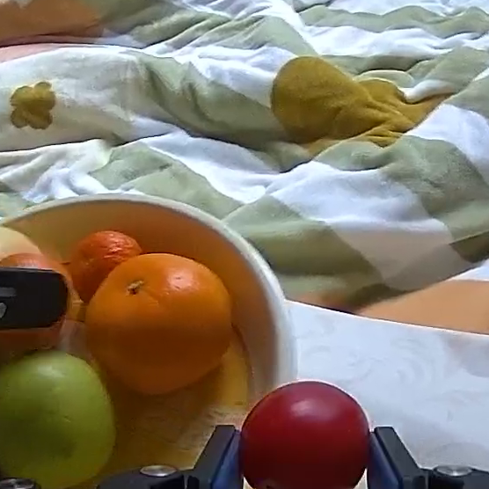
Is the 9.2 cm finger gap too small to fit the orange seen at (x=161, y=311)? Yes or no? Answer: No
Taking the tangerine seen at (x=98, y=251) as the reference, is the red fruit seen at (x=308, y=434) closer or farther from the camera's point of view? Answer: Closer
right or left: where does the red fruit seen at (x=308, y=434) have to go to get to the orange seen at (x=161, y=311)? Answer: Left
